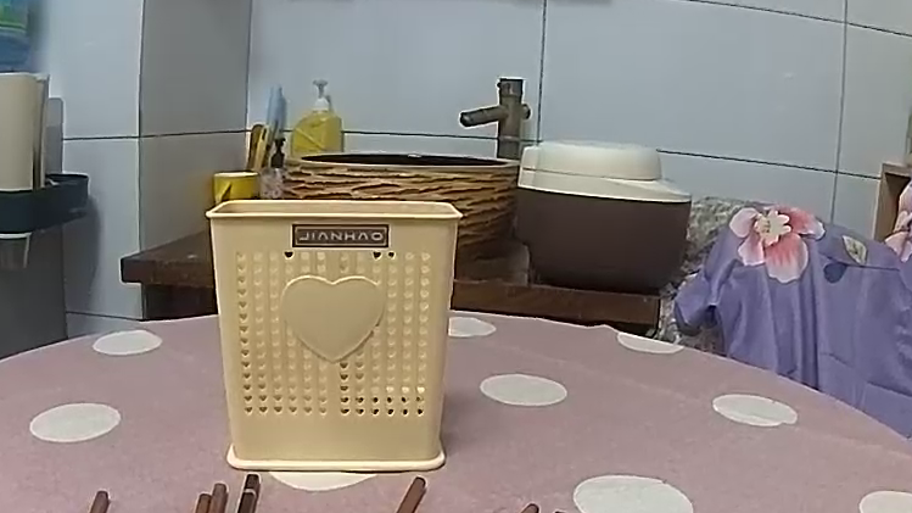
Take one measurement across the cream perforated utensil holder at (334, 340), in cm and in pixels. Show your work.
Actual span ≈ 13.1 cm
Edges: (221, 335), (447, 336)
Span in the image = sqrt((447 - 221)^2 + (336 - 335)^2) = 226 px
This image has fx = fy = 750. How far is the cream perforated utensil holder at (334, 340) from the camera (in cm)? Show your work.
Depth = focal length * actual span / span in the image = 750 * 13.1 / 226 = 43.5 cm
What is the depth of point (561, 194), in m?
0.932
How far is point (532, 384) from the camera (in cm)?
61.4
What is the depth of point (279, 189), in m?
1.332
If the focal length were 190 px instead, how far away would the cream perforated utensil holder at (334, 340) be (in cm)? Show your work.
Depth = focal length * actual span / span in the image = 190 * 13.1 / 226 = 11.0 cm
